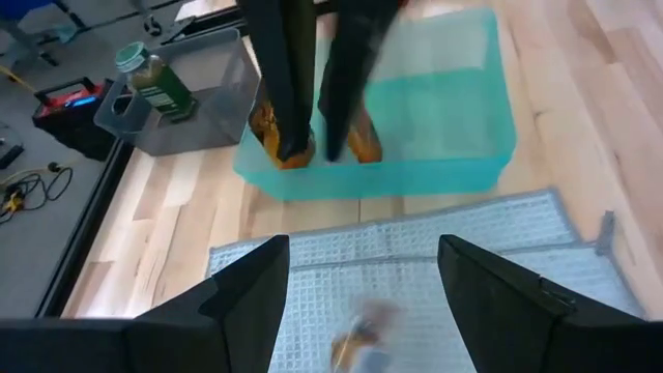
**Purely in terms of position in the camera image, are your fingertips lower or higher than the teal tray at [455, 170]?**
In the camera image, the fingertips appear lower than the teal tray at [455, 170].

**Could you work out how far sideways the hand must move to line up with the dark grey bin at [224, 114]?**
It's 14.5cm left.

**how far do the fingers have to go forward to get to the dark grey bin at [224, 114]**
Approx. 31.5cm.

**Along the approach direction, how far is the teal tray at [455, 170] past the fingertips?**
About 17.1cm along the axis.

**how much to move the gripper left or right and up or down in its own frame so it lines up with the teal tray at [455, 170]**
Go 9.0cm right and 2.5cm down.

